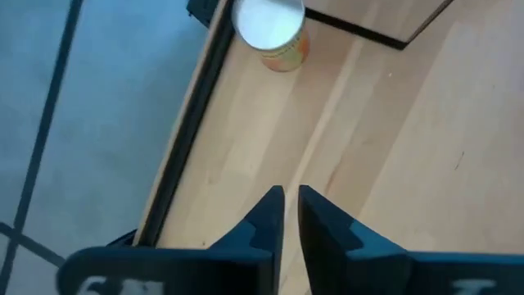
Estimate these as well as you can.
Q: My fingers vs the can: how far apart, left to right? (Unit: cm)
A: left: 0.7 centimetres
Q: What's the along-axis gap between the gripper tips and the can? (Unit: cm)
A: about 17.8 centimetres
